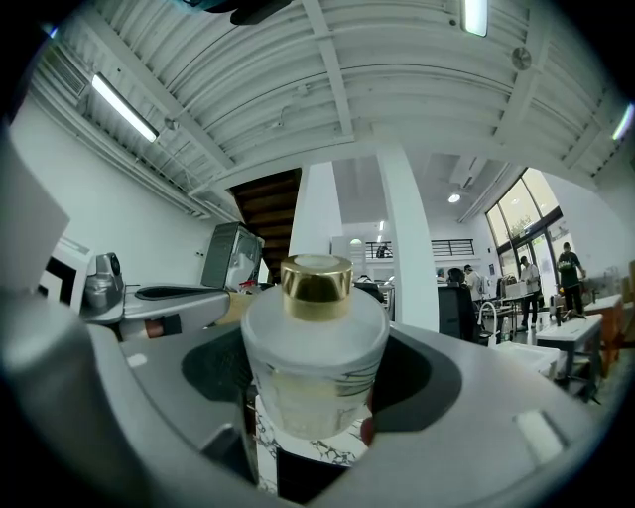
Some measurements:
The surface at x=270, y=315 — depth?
0.2 feet.
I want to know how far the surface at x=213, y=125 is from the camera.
Depth: 4.1 feet.
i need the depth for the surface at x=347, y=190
Approximately 17.8 feet.
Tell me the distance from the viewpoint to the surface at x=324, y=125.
4.4 feet, roughly.
